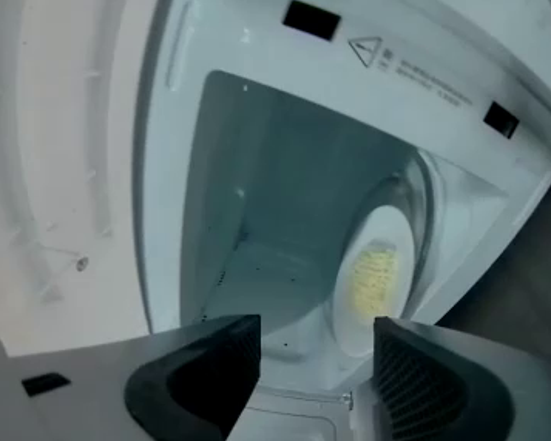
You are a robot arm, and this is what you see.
<question>Depth estimate for the warning triangle at <363, 50>, please.
(A) 114 millimetres
(B) 54 millimetres
(C) 166 millimetres
(D) 79 millimetres</question>
<answer>D</answer>
<question>depth from camera for the point at <465, 68>
(A) 133 millimetres
(B) 71 millimetres</question>
<answer>B</answer>
<question>Based on this photo, what's the distance between the warning triangle at <363, 50> and the point at <196, 67>?
(A) 142 millimetres
(B) 74 millimetres
(C) 272 millimetres
(D) 522 millimetres</question>
<answer>B</answer>
<question>Is the separation between the point at <415, 281> and the camera under 81 millimetres?
(A) No
(B) Yes</question>
<answer>A</answer>
<question>Depth-wise, the point at <420, 39> or the point at <500, 184>: which comes first?
(A) the point at <420, 39>
(B) the point at <500, 184></question>
<answer>A</answer>
<question>Who's closer to the camera, the point at <341, 28> or the point at <232, 281>?
(A) the point at <341, 28>
(B) the point at <232, 281></question>
<answer>A</answer>
<question>does the camera sit more than 44 millimetres from the point at <196, 67>
(A) Yes
(B) No</question>
<answer>A</answer>
<question>Say how far the point at <500, 184> is from the point at <341, 28>.
(A) 123 millimetres
(B) 264 millimetres</question>
<answer>A</answer>
